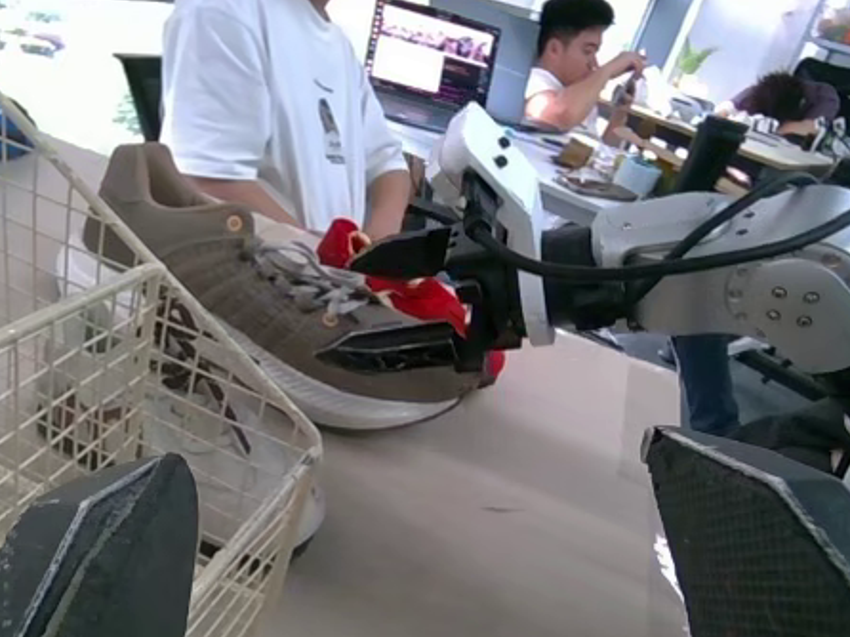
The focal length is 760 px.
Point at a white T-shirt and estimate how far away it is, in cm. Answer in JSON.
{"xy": [271, 102], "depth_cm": 100.0}
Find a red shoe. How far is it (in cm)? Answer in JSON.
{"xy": [424, 298], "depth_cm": 49.5}
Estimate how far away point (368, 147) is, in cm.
130.9
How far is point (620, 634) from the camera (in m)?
0.360
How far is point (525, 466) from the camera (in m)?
0.466
